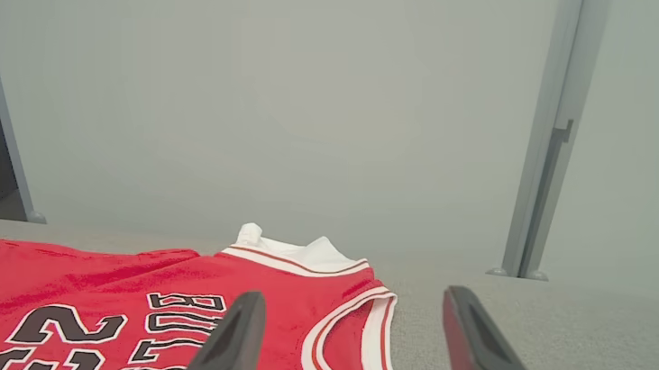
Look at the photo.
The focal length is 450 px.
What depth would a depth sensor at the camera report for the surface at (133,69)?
around 835 millimetres
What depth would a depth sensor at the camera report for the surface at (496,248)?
around 785 millimetres
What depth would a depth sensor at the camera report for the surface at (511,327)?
around 374 millimetres
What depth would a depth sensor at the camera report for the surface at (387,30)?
around 734 millimetres
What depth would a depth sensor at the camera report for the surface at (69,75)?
around 866 millimetres
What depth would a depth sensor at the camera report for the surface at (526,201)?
around 754 millimetres
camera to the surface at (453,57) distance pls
around 723 millimetres
